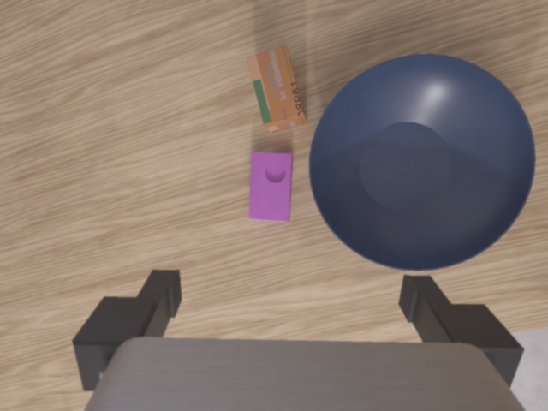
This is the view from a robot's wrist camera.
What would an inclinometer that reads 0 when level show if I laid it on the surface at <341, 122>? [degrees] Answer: 46°
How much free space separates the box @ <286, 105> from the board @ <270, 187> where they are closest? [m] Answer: 0.020 meters
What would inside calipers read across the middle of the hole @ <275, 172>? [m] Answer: 0.020 meters
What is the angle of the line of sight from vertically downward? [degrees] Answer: 10°
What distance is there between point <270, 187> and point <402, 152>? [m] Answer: 0.131 meters
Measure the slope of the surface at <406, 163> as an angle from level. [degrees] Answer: 0°
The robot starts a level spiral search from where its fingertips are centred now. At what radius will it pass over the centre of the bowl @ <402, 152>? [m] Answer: 0.107 meters
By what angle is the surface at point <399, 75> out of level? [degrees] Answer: 51°
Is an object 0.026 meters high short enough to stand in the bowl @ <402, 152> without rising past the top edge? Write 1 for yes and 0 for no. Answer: 1
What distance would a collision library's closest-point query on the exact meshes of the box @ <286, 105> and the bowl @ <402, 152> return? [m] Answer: 0.014 meters
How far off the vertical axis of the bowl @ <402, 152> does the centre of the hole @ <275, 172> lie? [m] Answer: 0.123 meters
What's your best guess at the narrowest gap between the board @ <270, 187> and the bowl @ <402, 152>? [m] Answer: 0.033 meters
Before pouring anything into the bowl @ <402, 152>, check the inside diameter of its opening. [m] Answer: 0.175 meters
